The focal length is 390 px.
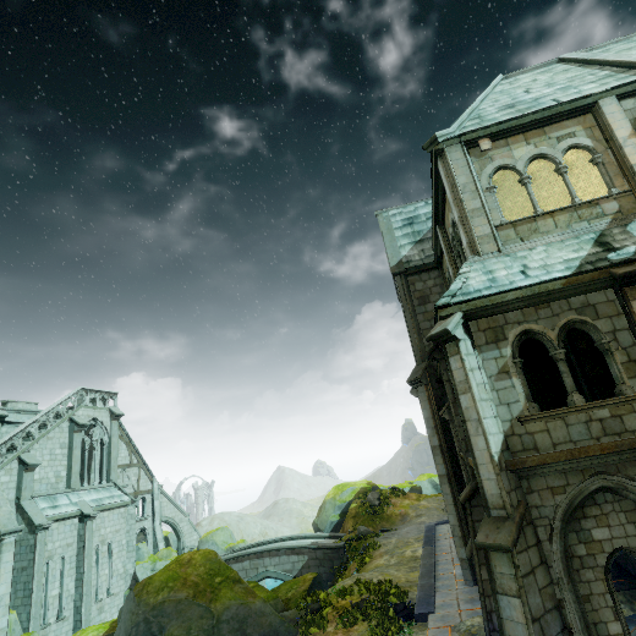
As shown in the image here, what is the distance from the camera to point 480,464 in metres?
8.01

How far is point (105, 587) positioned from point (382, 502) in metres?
20.6

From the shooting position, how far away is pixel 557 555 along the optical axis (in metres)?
7.32

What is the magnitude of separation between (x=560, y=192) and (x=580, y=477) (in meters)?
21.5

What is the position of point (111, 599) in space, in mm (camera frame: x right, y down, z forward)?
(-12737, 17598, 25603)

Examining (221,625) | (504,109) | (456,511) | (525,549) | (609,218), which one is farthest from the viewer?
(456,511)

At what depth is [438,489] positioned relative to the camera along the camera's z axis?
137 ft

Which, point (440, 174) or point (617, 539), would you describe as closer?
point (617, 539)

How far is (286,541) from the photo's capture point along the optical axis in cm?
3190

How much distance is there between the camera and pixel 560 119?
10.9 meters

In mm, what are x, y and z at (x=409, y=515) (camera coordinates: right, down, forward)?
(7514, 15982, 31435)

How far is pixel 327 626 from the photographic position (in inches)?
584

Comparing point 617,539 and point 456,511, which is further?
point 456,511

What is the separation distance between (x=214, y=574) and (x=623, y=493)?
1531cm

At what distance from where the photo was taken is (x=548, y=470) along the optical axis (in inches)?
301

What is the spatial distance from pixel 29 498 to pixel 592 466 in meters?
27.4

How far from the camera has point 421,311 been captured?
19.5 metres

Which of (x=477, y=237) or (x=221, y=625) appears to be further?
(x=221, y=625)

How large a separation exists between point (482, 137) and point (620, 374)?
300 inches

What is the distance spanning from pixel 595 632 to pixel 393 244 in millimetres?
17890

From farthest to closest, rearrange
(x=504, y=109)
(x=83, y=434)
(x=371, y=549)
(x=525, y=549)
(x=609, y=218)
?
(x=83, y=434) > (x=371, y=549) > (x=504, y=109) > (x=609, y=218) > (x=525, y=549)

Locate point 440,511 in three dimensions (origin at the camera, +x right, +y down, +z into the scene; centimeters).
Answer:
(1007, 1567, 3122)

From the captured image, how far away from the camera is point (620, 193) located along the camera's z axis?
9.84m
